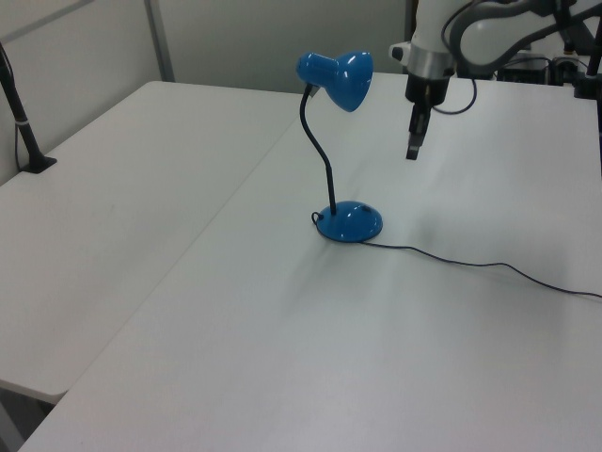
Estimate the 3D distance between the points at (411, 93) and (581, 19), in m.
0.309
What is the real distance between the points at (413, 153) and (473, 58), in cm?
28.2
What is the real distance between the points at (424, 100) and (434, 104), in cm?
2.1
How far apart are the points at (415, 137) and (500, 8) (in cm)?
28.6
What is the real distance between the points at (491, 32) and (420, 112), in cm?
22.8
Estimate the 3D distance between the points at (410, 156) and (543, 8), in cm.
38.3
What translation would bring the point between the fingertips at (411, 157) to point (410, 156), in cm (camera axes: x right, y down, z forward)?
-0.5, 0.0, -1.7
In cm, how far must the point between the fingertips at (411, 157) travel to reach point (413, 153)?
2.2
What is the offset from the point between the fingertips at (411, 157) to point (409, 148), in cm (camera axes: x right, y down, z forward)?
-0.7, -1.6, -1.9
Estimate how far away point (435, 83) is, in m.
1.023
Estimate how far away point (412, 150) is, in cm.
112.5
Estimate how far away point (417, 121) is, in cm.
107.2
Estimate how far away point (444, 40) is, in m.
0.968
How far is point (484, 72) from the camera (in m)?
0.899
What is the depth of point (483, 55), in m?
0.864
